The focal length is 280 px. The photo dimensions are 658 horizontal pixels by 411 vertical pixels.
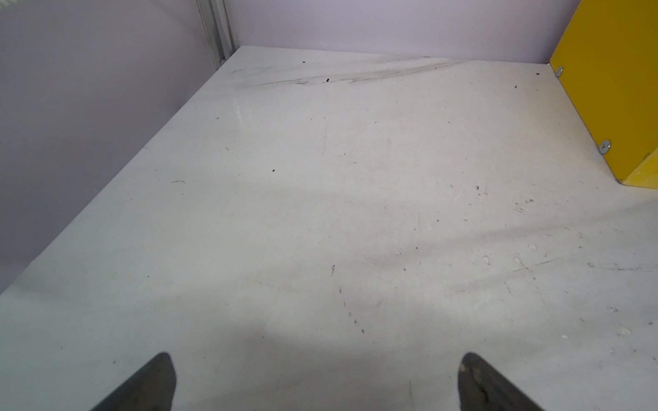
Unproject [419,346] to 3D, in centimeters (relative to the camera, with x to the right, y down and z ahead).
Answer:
(4.7, 6.9, 14.7)

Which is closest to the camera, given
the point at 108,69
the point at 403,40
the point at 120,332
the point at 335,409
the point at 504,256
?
the point at 335,409

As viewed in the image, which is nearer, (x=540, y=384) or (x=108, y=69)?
(x=540, y=384)

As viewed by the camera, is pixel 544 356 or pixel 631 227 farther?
pixel 631 227

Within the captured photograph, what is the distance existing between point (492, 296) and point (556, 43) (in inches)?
14.34

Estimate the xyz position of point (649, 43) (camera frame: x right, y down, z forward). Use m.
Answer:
(0.230, -0.108, 0.213)

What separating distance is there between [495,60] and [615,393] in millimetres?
379

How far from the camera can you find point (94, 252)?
0.615ft

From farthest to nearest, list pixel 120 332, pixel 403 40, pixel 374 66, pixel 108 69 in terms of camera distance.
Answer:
pixel 403 40
pixel 374 66
pixel 108 69
pixel 120 332

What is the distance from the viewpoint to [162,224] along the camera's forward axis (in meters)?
0.202

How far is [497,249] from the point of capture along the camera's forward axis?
0.183m

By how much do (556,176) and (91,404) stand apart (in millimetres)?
324

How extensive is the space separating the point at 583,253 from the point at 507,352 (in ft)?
0.287

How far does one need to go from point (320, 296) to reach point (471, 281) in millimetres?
90

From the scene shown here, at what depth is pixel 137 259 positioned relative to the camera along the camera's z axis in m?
0.182

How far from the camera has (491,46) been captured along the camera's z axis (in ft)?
1.249

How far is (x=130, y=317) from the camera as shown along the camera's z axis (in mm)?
157

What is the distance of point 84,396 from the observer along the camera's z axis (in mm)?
131

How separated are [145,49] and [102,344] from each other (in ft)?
0.929

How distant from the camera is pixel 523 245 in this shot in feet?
0.606

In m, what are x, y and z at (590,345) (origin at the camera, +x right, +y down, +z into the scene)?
(0.132, 0.067, 0.146)

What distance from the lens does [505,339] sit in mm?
149

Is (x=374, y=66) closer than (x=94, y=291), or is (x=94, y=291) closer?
(x=94, y=291)
